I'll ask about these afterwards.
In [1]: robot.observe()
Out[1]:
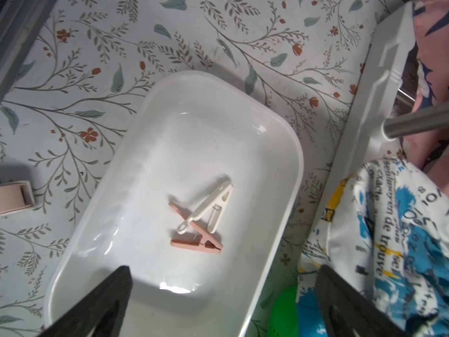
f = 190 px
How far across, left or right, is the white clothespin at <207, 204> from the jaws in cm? left by 1.7 cm
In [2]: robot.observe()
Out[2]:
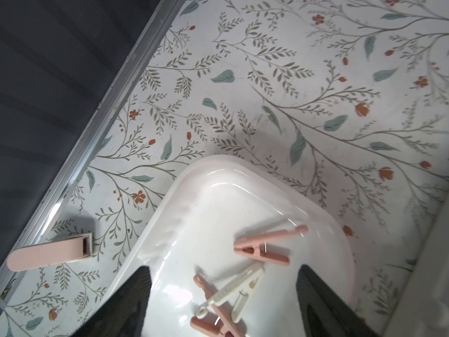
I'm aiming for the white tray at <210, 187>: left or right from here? left
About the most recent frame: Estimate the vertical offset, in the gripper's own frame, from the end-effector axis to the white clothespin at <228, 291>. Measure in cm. down by 10.5 cm
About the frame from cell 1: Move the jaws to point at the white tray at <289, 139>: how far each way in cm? right by 6.8 cm and up by 2.5 cm
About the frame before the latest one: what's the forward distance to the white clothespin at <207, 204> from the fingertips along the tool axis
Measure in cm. about 10.9 cm
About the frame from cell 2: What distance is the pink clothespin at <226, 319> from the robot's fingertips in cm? about 13.5 cm
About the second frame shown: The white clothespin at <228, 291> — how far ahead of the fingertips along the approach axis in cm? about 5.7 cm
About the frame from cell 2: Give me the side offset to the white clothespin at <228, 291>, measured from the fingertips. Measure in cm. right by 0.6 cm
